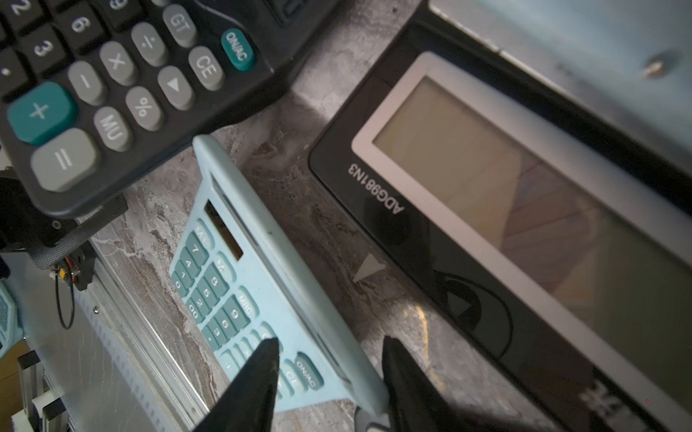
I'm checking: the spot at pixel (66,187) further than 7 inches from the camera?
no
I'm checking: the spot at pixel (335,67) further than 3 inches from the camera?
yes
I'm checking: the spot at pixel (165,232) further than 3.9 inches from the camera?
yes
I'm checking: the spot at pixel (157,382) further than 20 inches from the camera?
no
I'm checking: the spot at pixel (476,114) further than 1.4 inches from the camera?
yes
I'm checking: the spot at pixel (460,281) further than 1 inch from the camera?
yes
